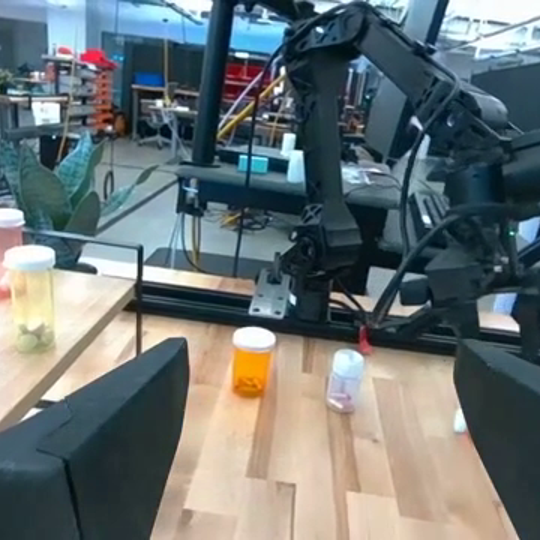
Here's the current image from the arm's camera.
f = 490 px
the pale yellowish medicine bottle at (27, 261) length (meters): 0.065
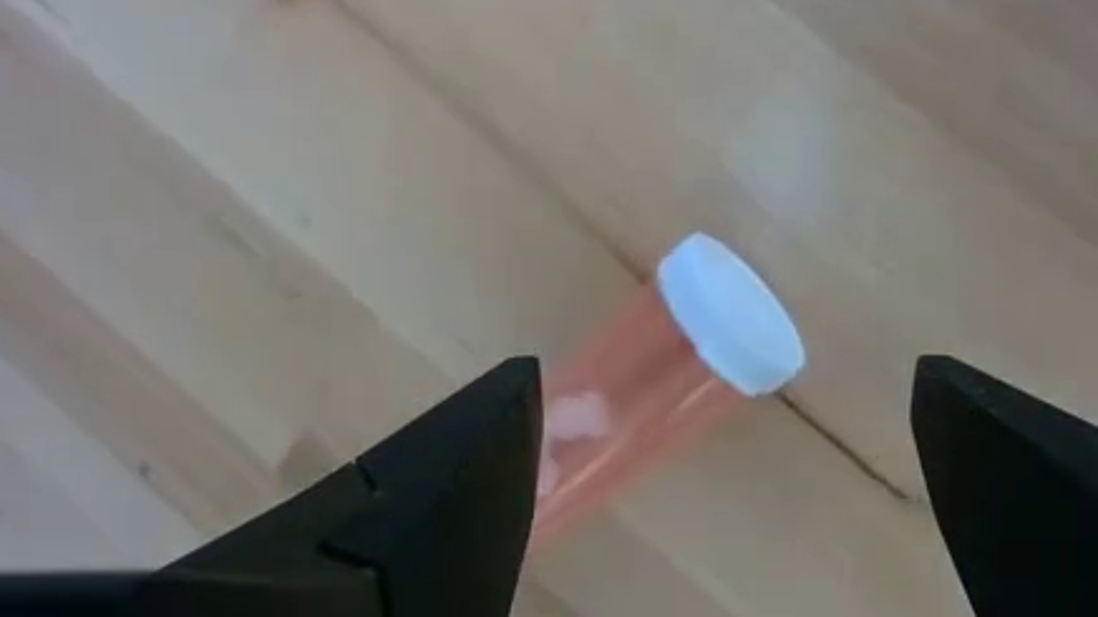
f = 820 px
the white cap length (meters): 0.028
